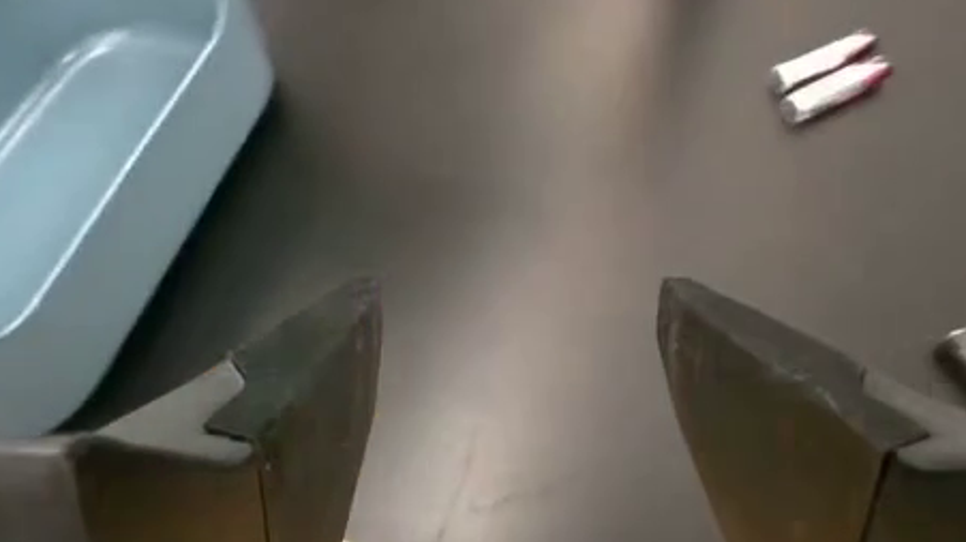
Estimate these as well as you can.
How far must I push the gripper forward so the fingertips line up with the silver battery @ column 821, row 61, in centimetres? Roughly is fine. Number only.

25

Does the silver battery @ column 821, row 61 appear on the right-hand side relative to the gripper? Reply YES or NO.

YES

